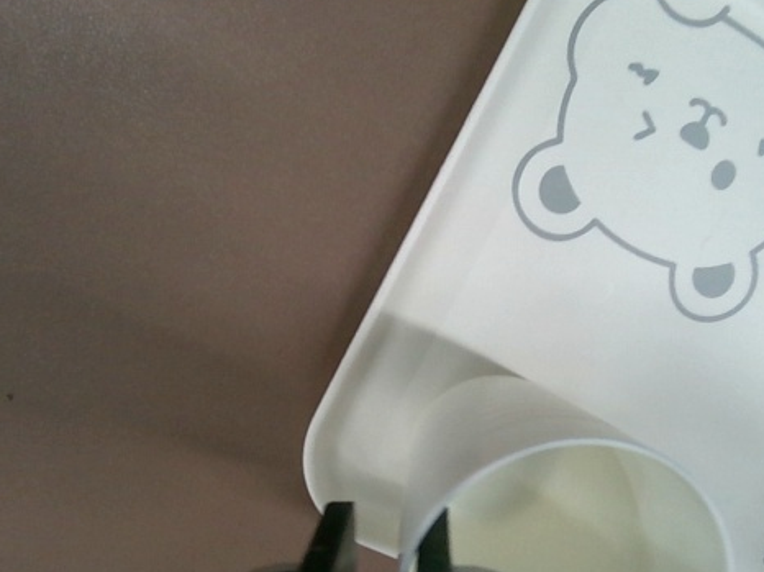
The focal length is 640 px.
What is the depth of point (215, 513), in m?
0.215
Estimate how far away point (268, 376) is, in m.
0.208
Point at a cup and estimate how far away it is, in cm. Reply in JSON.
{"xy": [556, 500], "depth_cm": 21.6}
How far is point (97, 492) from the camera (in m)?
0.210
